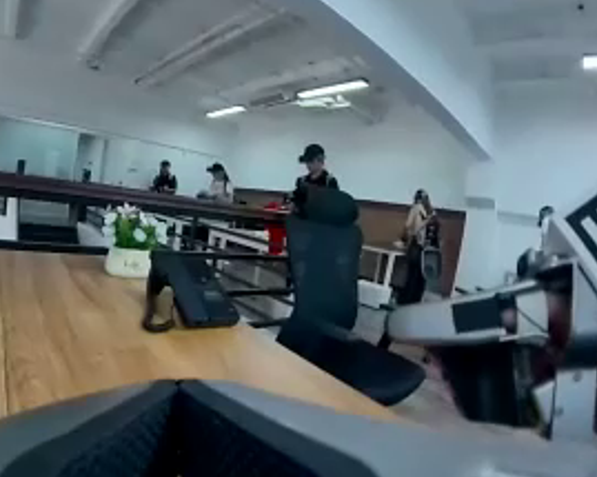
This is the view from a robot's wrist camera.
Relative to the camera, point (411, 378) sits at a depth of 56.7 inches.
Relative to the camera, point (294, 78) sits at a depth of 193.8 inches.
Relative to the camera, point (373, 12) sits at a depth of 84.4 inches.
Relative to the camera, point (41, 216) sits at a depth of 158.2 inches.
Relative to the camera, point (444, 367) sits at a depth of 9.1 inches.
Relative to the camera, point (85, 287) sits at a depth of 25.1 inches.
